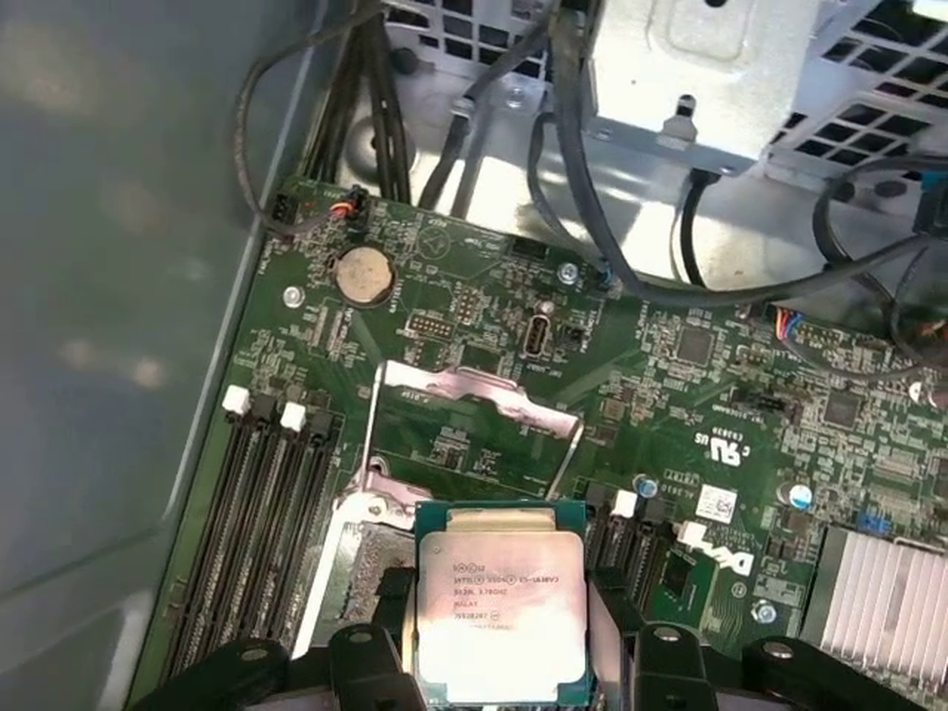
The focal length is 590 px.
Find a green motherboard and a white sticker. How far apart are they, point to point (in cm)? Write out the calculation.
Green motherboard: pixel (692, 400), depth ≈ 21.4 cm
White sticker: pixel (716, 502), depth ≈ 21.1 cm
Offset in the image plane ≈ 3.8 cm
Depth offset = 21.4 - 21.1 = 0.3 cm
Straight-line distance = √(offset in the image plane² + depth offset²) = √(3.8² + 0.3²) = 3.8 cm
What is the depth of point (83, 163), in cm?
12.1
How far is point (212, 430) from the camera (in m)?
0.212
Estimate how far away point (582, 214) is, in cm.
16.7
